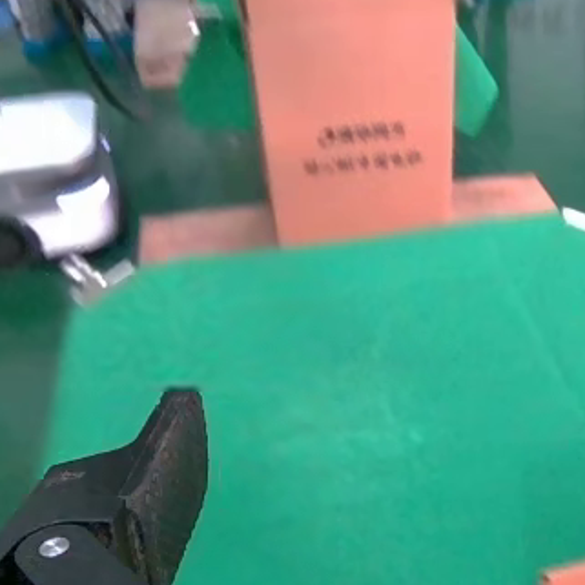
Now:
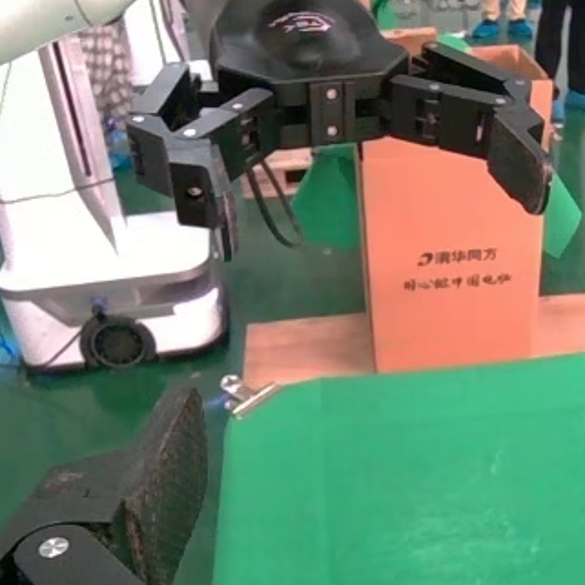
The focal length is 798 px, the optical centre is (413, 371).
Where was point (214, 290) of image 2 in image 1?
[103, 183]
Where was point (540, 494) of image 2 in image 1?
[427, 378]
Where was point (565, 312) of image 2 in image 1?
[486, 198]
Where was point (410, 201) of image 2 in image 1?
[306, 70]
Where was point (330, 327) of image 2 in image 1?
[234, 217]
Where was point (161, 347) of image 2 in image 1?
[48, 247]
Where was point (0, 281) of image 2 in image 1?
out of view
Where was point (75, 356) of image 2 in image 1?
out of view
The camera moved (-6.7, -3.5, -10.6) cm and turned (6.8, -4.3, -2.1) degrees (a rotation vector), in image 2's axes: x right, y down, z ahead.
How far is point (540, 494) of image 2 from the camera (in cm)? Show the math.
Same point in image 1: (427, 378)
Lens distortion: small
Corrected for the turn = (427, 378) rotated by (-6.8, 4.3, 2.1) degrees = (485, 475)
Disparity in x = 485 − 540 = -55 px
Pixels from centre = 485 − 413 = 72 px
Depth = (focal length × move right − pixels from centre × move ahead) / disparity = (798 × (-6.7) − 72 × (-10.6)) / (-55) = (-5346.6 − (-763.2)) / (-55) = -4583.4 / (-55) = 83.3 cm
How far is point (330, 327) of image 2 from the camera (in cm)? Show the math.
Same point in image 1: (234, 217)
Lens distortion: small
Corrected for the turn = (234, 217) rotated by (-6.8, 4.3, 2.1) degrees = (302, 310)
Disparity in x = 302 − 330 = -28 px
Pixels from centre = 302 − 413 = -111 px
Depth = (focal length × move right − pixels from centre × move ahead) / disparity = (798 × (-6.7) − (-111) × (-10.6)) / (-28) = (-5346.6 − 1176.6) / (-28) = -6523.2 / (-28) = 233.0 cm
